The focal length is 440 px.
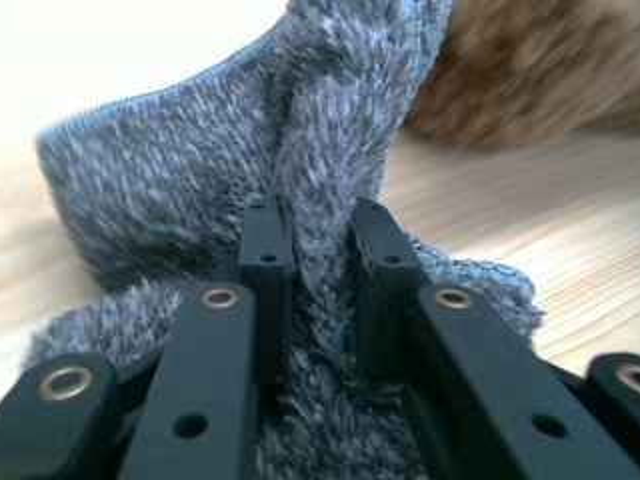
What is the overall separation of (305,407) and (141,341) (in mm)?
40

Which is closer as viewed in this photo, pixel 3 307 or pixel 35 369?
pixel 35 369

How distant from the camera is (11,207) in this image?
0.155 m

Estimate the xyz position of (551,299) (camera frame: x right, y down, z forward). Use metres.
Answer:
(0.097, 0.025, 0.192)

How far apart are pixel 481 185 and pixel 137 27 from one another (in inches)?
8.30

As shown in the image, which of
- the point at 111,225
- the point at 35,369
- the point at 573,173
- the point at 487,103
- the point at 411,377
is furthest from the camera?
the point at 573,173

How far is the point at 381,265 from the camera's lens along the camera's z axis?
8.3 centimetres

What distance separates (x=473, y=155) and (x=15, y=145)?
0.728 feet

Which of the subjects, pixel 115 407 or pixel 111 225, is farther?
pixel 111 225

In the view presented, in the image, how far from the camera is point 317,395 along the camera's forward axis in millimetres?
91

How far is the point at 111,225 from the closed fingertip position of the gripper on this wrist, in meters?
0.057

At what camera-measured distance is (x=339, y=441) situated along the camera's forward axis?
89 mm

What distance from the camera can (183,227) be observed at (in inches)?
4.79

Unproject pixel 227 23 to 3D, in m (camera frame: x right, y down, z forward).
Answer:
(-0.058, -0.136, 0.266)

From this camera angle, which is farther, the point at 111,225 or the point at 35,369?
the point at 111,225

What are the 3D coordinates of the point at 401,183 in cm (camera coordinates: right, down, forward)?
(3.8, -2.8, 21.4)

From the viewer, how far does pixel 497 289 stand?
10.3cm

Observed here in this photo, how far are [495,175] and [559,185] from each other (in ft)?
0.123

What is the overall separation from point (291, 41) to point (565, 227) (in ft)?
0.581

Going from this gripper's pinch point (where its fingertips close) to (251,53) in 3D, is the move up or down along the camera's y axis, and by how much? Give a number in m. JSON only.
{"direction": "up", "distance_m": 0.051}

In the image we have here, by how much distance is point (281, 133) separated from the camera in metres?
0.123

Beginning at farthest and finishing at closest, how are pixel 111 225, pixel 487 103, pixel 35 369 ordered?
1. pixel 487 103
2. pixel 111 225
3. pixel 35 369

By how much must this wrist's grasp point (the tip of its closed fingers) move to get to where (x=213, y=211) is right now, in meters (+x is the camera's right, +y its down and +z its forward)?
(-0.026, -0.004, 0.015)

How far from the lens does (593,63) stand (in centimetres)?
17.8

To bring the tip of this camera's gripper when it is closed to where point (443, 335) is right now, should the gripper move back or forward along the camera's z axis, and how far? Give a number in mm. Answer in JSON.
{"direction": "back", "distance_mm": 40}

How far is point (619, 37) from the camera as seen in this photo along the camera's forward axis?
0.171m
